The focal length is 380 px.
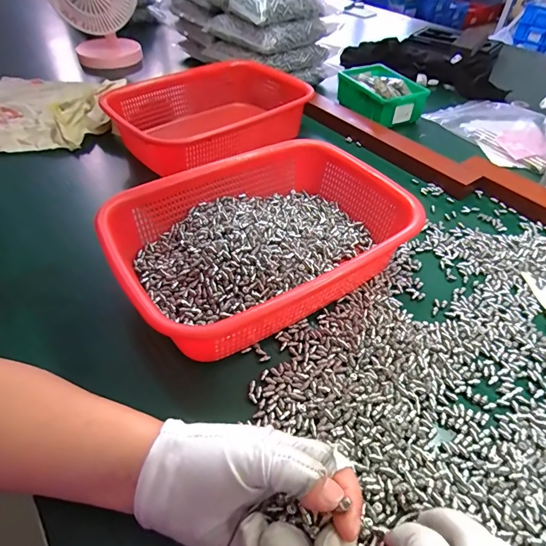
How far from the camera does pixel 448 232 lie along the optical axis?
45.7 centimetres

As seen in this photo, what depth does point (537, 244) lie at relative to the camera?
0.43 meters

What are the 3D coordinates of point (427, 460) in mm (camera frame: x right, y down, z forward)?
(112, 136, 275)

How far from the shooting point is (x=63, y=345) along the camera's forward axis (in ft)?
1.22

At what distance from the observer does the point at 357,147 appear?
0.61m

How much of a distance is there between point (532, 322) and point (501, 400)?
0.328 feet

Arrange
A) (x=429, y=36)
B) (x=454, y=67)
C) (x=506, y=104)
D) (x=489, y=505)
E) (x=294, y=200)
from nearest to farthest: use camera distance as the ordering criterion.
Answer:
(x=489, y=505) < (x=294, y=200) < (x=506, y=104) < (x=454, y=67) < (x=429, y=36)

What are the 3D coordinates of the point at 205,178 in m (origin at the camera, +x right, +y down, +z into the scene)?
(-0.076, -0.107, 0.426)

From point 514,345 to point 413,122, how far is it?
0.47 meters

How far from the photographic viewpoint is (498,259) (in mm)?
420

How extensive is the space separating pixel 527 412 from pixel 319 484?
20.9 cm

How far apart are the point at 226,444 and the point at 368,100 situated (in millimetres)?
629

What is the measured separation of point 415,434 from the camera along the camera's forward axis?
28.8 centimetres

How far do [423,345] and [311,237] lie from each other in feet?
0.53

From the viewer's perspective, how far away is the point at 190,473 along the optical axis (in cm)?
20.3

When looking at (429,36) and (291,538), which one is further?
(429,36)

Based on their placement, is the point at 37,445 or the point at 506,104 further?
the point at 506,104

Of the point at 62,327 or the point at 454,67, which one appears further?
the point at 454,67

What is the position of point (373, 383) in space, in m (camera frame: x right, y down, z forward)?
(0.081, 0.090, 0.306)

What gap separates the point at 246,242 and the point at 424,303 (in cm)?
19.0

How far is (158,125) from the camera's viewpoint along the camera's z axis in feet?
2.13

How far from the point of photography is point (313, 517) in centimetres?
20.5

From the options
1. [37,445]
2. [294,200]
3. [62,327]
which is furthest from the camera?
[294,200]
